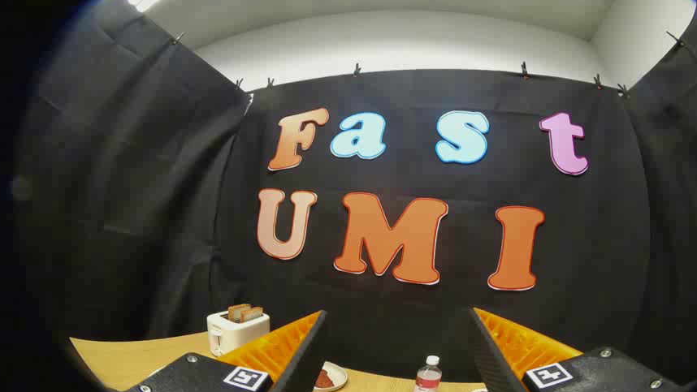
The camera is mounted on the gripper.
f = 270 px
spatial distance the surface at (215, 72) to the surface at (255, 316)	131.9 cm
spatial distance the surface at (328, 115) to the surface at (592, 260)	117.5 cm
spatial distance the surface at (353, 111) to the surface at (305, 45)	107.1 cm
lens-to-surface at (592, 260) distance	52.6 cm
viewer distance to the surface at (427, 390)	42.0 cm
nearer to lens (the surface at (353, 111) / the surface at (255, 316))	the surface at (255, 316)
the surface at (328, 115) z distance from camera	109.8 cm
